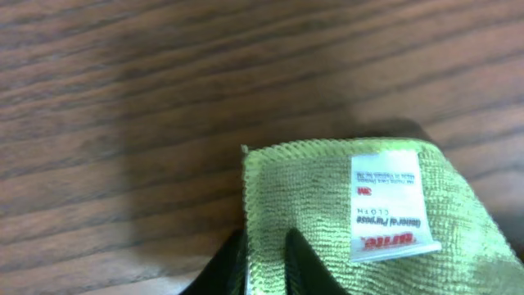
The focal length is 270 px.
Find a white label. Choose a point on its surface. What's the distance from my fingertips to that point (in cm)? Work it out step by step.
Where the fingertips would meet: at (261, 242), depth ≈ 9.5 cm
White label: at (386, 204), depth ≈ 9.0 cm
Ahead = object depth - fingertip depth = 9.0 - 9.5 = -0.5 cm
Right of the fingertips ≈ 4.3 cm
Down from the fingertips ≈ -1.5 cm
Straight-line distance = √(ahead² + right² + down²) = √((-0.5)² + 4.3² + (-1.5)²) = 4.6 cm
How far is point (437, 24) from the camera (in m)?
0.089
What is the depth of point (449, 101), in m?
0.094
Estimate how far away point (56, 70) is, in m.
0.083
